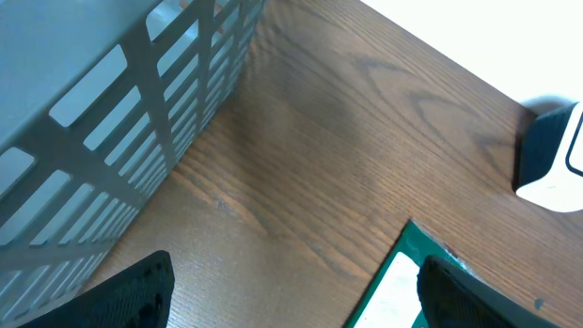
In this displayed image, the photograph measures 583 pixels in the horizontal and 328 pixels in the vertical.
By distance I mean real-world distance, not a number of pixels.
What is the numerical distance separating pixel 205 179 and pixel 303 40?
22.0 centimetres

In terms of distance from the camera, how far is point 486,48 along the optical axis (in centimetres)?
41.4

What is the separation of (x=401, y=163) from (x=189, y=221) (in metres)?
0.260

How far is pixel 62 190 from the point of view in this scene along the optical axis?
10.6 cm

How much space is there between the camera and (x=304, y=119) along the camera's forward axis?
0.365 m

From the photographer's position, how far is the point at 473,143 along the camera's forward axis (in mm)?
420

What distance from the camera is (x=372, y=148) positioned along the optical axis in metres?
0.378

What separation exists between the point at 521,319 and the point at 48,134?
11.6 centimetres

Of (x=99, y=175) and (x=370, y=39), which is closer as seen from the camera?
(x=99, y=175)

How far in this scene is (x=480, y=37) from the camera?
404 millimetres

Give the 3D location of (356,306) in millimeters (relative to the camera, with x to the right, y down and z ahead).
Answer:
(69, 151, 320)

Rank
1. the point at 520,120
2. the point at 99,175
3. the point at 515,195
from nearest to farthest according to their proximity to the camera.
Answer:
the point at 99,175, the point at 515,195, the point at 520,120

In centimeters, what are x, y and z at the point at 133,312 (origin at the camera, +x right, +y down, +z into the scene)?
(-4.1, 3.8, 7.8)

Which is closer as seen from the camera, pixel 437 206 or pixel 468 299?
pixel 468 299

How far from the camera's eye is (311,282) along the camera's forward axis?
31.6cm

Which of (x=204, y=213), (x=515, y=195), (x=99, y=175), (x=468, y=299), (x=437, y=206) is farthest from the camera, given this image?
(x=515, y=195)

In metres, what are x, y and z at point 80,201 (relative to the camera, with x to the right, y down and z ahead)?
(-0.090, 0.016, 0.130)

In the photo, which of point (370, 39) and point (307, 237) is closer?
point (307, 237)

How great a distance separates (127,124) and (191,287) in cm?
21.3

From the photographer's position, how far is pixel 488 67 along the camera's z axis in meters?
0.436

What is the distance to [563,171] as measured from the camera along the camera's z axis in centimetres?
36.0

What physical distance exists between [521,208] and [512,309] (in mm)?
441

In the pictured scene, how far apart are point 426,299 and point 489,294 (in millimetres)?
25
